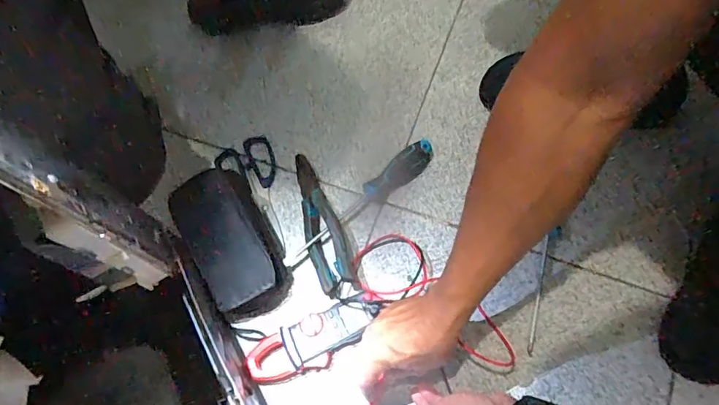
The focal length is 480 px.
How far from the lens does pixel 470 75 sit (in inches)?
28.63

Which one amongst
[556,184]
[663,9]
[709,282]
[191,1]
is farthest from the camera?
[191,1]

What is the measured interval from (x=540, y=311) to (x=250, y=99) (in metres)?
0.51

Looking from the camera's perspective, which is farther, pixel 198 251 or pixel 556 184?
pixel 198 251

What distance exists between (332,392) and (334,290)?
0.12m

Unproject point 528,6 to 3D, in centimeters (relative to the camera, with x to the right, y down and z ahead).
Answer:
(27.1, -31.3, 76.7)

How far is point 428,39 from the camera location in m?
0.76

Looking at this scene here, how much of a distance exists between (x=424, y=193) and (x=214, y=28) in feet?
1.40

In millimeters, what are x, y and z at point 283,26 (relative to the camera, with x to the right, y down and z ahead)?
(-124, -284, 775)

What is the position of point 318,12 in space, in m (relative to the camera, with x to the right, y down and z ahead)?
(-0.067, -0.310, 0.780)

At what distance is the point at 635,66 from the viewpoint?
1.077 feet

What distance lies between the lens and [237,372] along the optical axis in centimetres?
58.7

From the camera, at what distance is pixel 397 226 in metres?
0.64

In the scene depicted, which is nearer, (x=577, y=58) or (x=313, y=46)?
(x=577, y=58)

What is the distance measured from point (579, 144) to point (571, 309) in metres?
0.31

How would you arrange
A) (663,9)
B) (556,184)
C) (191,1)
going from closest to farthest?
(663,9)
(556,184)
(191,1)

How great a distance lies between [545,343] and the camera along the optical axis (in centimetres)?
57.9

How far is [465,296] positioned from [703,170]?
0.38 m

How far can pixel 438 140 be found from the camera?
687mm

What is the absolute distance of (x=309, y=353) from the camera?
1.863 feet

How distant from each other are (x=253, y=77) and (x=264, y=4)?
0.379 ft

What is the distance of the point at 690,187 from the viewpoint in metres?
0.60

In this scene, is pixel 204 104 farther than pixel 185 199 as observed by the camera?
Yes
